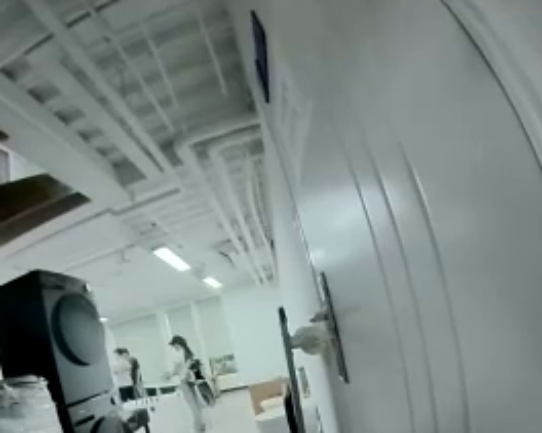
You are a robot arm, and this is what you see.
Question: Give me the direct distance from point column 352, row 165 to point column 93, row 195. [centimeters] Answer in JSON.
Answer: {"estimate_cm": 223.0}

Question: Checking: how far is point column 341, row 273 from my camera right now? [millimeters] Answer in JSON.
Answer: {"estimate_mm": 709}

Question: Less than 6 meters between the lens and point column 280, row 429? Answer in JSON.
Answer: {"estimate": true}

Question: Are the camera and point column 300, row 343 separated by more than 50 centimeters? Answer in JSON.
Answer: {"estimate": true}

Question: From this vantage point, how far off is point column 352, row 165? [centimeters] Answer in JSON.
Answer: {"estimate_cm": 52.2}

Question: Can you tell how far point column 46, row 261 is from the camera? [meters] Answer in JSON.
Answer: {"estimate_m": 3.208}

